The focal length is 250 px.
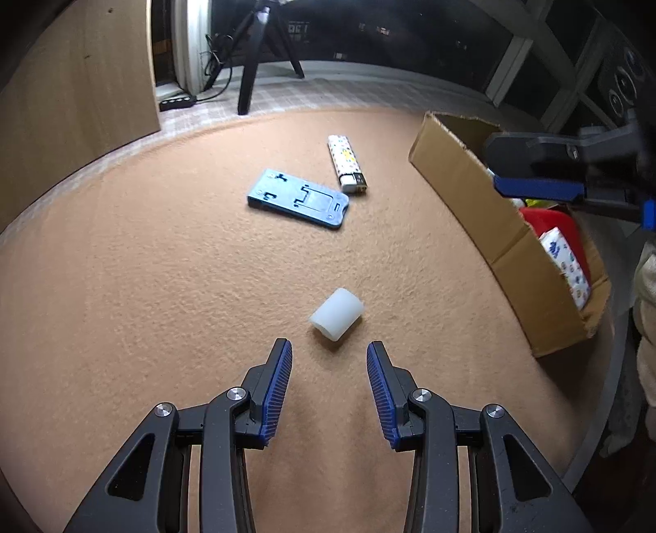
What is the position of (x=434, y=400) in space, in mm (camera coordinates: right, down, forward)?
(35, 41, 73)

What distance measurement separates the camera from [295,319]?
0.155 meters

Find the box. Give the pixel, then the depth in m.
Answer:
(463, 192), 0.201 m

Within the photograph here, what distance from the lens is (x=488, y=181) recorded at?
0.169 meters

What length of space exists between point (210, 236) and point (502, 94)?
0.981m

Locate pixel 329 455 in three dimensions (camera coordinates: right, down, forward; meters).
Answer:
(0.000, 0.100, 0.120)

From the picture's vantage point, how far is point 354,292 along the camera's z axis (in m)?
0.170

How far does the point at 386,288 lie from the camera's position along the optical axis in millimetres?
175

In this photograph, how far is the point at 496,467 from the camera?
42mm

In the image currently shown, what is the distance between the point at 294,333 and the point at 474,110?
0.699 meters

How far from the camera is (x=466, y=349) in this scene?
16.3 centimetres

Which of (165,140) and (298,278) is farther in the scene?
(165,140)

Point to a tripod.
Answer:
(250,58)

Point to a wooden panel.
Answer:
(74, 89)

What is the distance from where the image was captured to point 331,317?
0.477 ft

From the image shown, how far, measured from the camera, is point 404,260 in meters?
0.189

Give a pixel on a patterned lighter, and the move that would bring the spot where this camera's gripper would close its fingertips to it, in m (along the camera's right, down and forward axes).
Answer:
(347, 163), offset (0.016, -0.144, 0.088)

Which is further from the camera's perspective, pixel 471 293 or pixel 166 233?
pixel 471 293

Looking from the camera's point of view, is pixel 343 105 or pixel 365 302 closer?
pixel 365 302

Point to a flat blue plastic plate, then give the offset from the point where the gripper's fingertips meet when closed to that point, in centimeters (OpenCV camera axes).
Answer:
[299,199], offset (-2.4, -9.9, 6.1)

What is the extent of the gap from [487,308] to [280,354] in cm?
17.2

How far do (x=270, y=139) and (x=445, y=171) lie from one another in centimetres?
18.3

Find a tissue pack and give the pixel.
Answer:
(568, 267)
